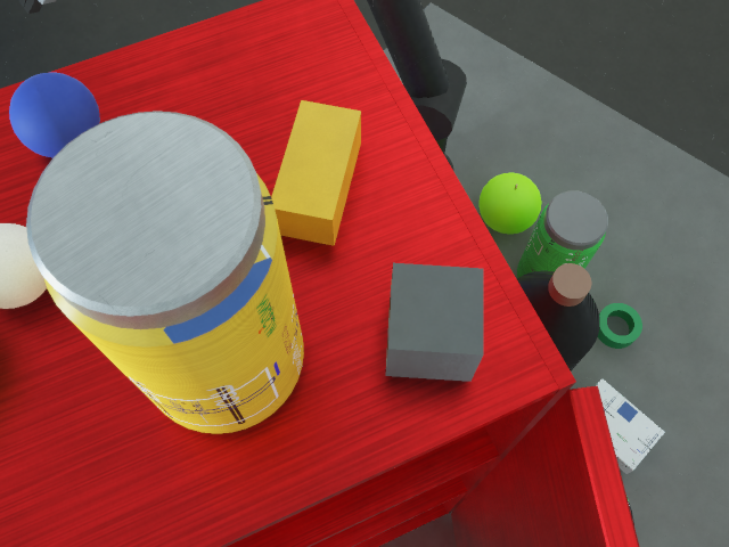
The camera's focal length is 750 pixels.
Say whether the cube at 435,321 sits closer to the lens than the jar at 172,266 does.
No
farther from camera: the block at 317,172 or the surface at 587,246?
surface at 587,246
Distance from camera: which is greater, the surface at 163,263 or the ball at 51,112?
ball at 51,112
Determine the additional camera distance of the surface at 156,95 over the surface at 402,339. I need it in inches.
3.9
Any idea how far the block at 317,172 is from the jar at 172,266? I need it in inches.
6.4
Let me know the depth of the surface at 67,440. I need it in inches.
13.4
